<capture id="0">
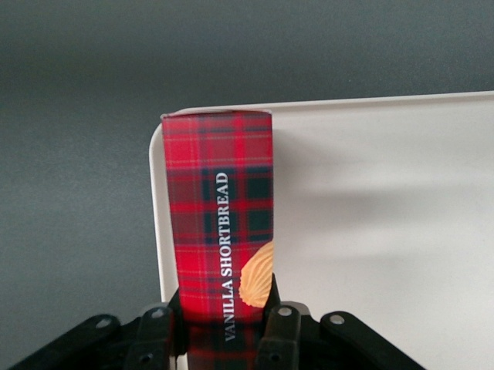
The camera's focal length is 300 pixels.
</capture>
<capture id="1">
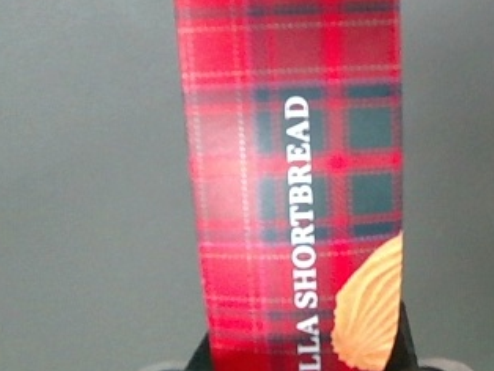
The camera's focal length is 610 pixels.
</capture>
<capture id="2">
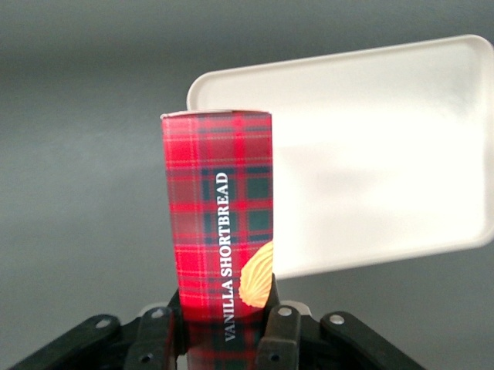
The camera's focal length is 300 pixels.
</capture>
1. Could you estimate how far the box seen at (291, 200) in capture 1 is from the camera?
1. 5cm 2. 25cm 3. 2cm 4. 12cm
4. 12cm
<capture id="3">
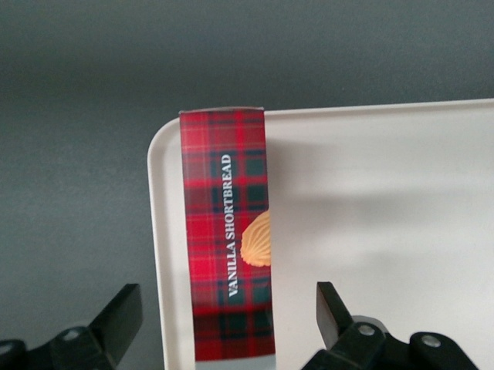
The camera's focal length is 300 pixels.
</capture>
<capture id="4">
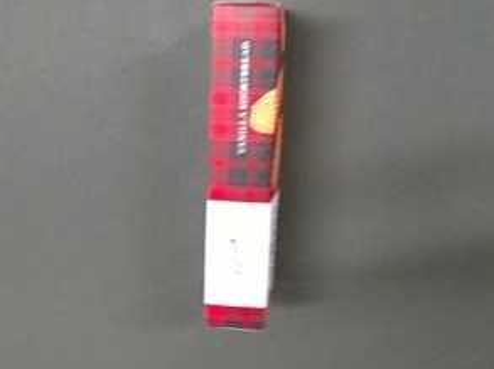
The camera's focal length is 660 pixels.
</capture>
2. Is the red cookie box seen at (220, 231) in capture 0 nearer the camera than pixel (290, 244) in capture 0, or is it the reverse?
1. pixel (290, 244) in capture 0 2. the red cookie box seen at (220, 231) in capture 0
2. the red cookie box seen at (220, 231) in capture 0
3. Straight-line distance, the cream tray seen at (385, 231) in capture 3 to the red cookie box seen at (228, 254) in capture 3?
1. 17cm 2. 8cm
1. 17cm
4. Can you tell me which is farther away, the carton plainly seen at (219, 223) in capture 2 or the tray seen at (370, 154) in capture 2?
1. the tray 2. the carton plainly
1. the tray
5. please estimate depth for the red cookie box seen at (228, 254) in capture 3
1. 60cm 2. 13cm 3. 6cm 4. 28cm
2. 13cm
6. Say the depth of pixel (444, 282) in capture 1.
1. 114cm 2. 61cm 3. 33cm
2. 61cm
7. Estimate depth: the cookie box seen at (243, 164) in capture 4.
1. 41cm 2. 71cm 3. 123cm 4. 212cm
1. 41cm
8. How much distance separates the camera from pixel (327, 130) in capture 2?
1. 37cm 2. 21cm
1. 37cm
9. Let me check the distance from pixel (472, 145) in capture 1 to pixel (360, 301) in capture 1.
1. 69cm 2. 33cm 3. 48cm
3. 48cm
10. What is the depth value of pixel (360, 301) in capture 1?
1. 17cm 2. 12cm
2. 12cm
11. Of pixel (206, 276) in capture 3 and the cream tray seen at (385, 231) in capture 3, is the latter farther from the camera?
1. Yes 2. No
1. Yes
